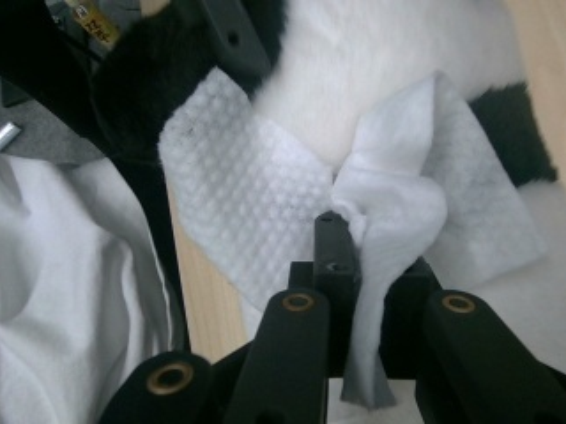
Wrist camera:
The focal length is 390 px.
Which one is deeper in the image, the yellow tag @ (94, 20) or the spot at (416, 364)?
yellow tag @ (94, 20)

